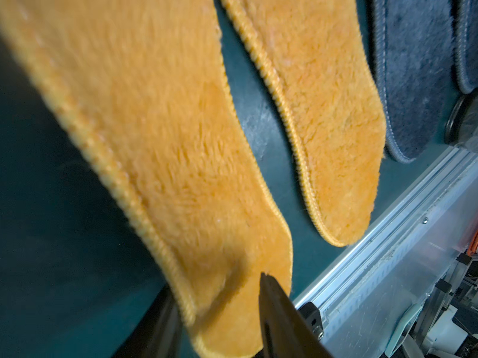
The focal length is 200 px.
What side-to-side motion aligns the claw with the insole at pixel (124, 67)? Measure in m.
Left: 0.030 metres.
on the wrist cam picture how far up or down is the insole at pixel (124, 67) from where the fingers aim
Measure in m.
Up: 0.087 metres.
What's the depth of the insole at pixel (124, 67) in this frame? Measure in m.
0.060 metres.
